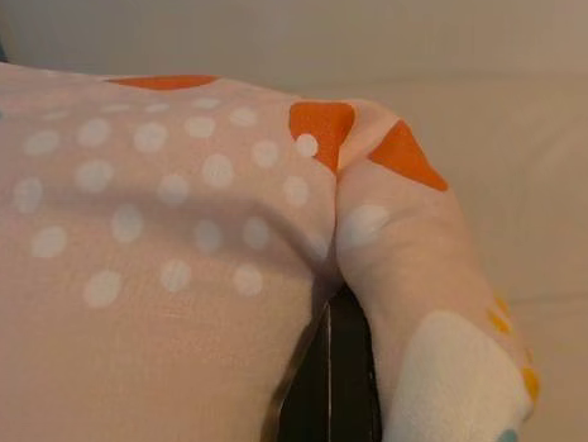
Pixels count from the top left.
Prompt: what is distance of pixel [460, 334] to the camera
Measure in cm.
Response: 6.7 cm.

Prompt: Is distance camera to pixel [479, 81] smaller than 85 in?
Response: Yes.

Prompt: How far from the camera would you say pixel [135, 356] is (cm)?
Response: 7.7 cm.

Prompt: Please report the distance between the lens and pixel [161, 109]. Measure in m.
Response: 0.110 m.

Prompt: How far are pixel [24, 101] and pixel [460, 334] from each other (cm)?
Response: 9.6 cm.

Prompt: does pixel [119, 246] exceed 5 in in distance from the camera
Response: No.

